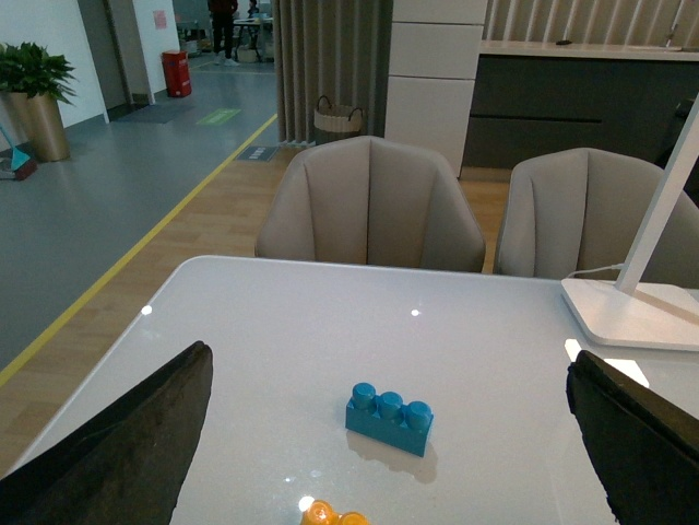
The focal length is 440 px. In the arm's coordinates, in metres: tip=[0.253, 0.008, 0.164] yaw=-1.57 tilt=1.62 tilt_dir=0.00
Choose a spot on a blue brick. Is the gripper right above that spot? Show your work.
Blue brick: pixel (390, 417)
Where the gripper would land: below the image
Gap right in the image ≈ 0.043 m
Gap up in the image ≈ 0.261 m
Image right, in the arm's axes = (cos(yaw), sin(yaw)) = (cos(-1.57), sin(-1.57)) = (0.001, -1.000)
Image up, in the arm's axes = (-sin(yaw), cos(yaw)) = (1.000, 0.001)
Move = gap right · image right + gap up · image up = 0.043 · (0.001, -1.000) + 0.261 · (1.000, 0.001) = (0.261, -0.043) m
Goal = tip + move = (0.253, 0.008) + (0.261, -0.043) = (0.514, -0.035) m
Distance to move = √(0.261² + (-0.043)²) = 0.265 m
Lined up (within 0.02 m)? 0.265 ≥ 0.02, so no
